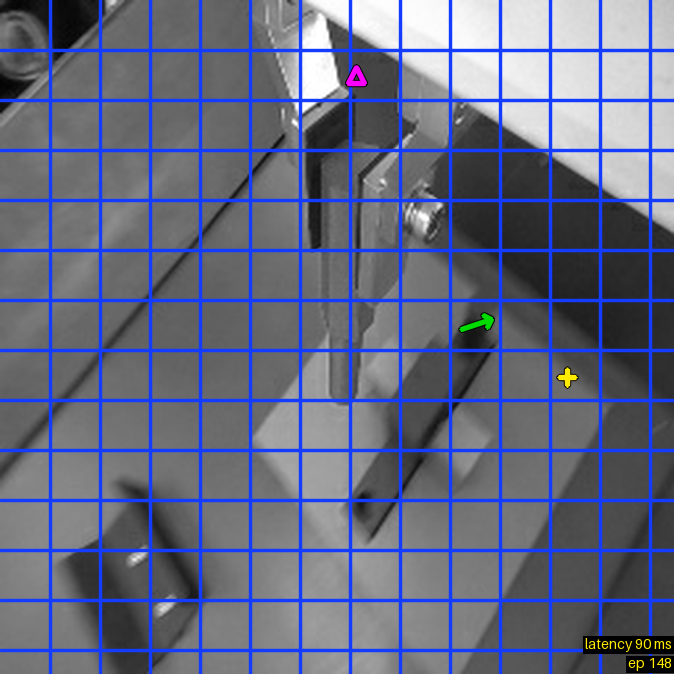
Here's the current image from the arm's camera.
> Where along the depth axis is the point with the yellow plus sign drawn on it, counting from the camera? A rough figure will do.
37 cm.
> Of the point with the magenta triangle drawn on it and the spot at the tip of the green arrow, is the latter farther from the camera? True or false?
False.
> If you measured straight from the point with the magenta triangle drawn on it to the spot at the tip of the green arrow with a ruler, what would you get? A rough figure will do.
28 cm.
